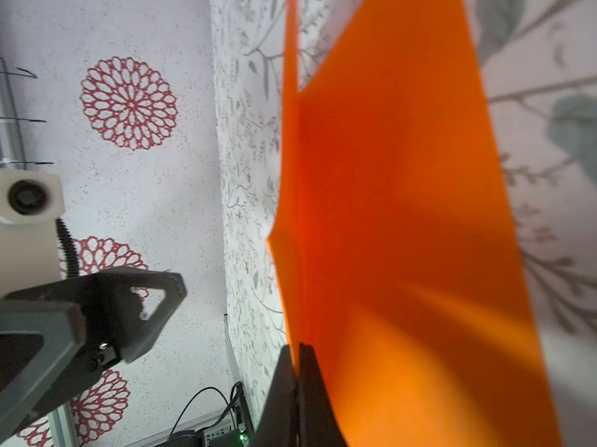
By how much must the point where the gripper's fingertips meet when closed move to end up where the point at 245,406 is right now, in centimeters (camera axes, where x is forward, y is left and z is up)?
(35.2, 9.3, -25.3)

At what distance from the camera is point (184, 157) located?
1.881 feet

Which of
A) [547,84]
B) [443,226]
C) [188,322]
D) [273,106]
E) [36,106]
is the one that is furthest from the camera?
[188,322]

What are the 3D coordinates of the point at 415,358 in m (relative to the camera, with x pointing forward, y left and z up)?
(0.092, -0.043, -0.046)

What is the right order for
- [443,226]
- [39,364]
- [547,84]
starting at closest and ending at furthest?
[547,84] < [443,226] < [39,364]

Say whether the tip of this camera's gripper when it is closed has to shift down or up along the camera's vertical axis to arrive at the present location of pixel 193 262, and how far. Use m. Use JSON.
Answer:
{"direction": "down", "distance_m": 0.042}

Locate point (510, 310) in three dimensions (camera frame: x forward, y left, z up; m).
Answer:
(0.063, -0.054, -0.021)

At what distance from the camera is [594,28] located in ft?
0.151

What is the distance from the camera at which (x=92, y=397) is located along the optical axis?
23.16 inches

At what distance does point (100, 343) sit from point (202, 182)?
0.461 meters

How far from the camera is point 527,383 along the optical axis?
62mm

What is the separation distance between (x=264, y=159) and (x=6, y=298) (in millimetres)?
191

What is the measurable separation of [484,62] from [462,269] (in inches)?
2.06

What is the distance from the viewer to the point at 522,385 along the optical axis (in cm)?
6.3

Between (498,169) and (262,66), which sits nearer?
(498,169)

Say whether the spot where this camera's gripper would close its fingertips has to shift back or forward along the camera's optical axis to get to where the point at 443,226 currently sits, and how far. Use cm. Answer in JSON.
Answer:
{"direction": "back", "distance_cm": 1.9}

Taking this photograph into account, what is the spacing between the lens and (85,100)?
0.481 meters

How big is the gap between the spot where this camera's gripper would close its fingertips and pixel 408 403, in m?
0.045

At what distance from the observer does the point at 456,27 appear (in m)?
0.067

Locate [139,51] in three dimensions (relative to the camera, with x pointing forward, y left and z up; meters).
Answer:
(0.501, 0.323, 0.328)

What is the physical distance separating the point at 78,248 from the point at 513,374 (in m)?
0.689

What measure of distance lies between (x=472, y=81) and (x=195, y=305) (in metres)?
0.704

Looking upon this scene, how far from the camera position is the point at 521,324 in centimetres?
6.2

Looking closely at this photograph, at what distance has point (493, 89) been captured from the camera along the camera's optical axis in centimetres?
6.2

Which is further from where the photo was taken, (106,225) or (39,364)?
(106,225)

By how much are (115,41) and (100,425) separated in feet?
2.644

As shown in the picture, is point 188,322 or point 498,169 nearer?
point 498,169
